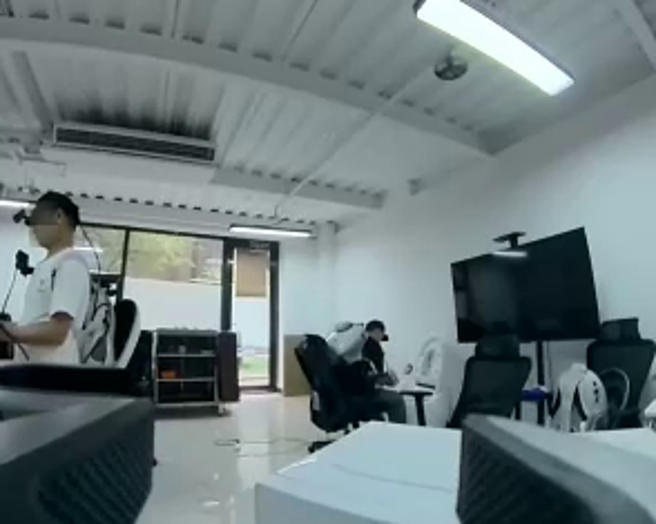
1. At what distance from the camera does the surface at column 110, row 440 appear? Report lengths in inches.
The surface at column 110, row 440 appears at a camera distance of 2.4 inches.
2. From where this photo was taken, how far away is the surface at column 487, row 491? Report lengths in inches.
The surface at column 487, row 491 is at a depth of 2.7 inches.
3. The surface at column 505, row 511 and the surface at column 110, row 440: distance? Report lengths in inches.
Measured in 3D, the distance from the surface at column 505, row 511 to the surface at column 110, row 440 is 3.5 inches.
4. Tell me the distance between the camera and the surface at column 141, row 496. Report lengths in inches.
The surface at column 141, row 496 lies at roughly 2.7 inches from the camera.
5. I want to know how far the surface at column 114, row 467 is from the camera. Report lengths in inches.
Measured from the camera, the surface at column 114, row 467 is 2.4 inches away.
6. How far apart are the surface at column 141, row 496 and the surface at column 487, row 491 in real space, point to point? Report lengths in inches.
The estimated distance from the surface at column 487, row 491 to the surface at column 141, row 496 is 3.3 inches.
